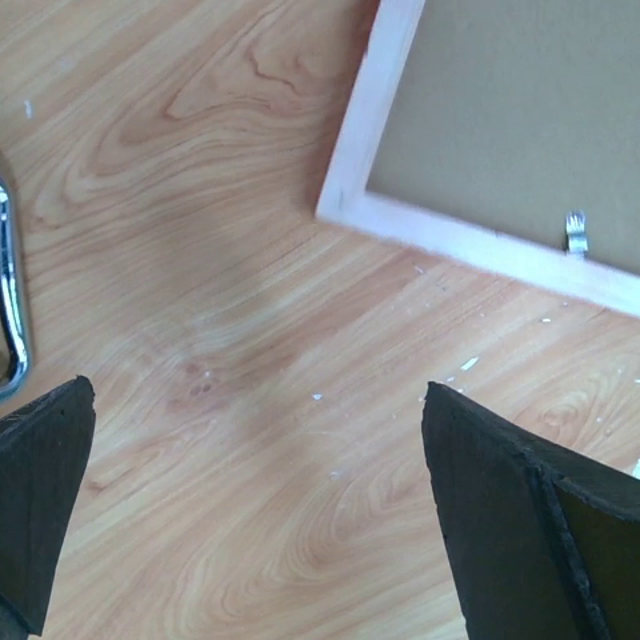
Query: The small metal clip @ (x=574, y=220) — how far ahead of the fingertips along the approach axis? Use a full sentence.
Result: For the fingertips to be even with the small metal clip @ (x=574, y=220), the arm must advance 104 millimeters.
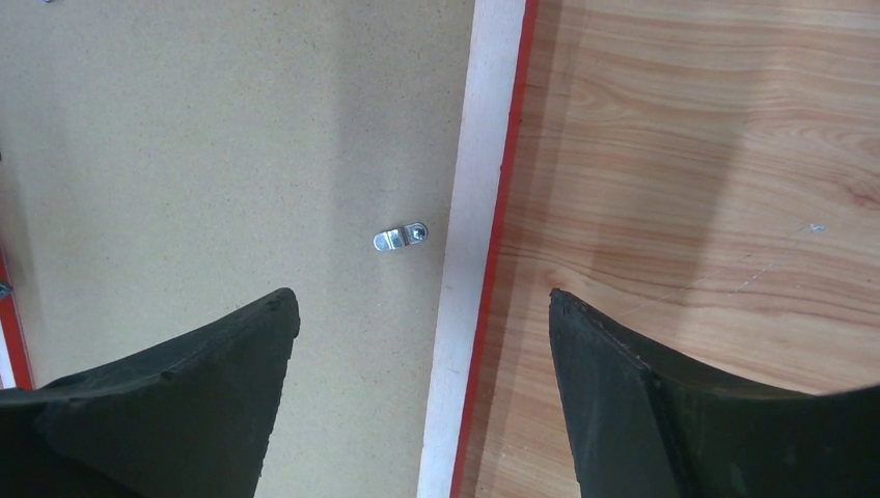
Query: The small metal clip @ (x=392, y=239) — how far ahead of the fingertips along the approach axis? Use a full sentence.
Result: For the fingertips to be even with the small metal clip @ (x=392, y=239), the arm must advance 37 millimeters.
